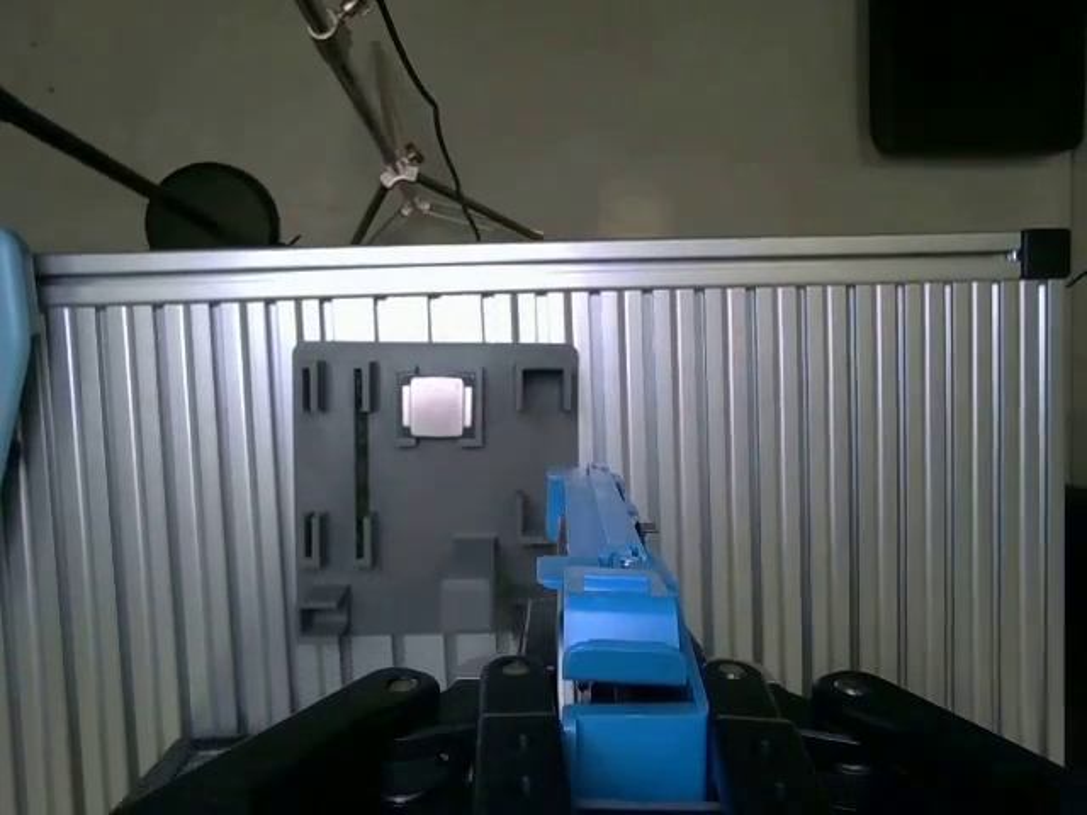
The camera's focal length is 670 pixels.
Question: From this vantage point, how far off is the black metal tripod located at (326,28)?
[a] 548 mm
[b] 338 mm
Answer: [a] 548 mm

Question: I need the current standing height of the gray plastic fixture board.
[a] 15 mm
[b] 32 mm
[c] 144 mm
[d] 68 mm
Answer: [c] 144 mm

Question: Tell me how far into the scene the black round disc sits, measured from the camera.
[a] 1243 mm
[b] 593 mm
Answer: [a] 1243 mm

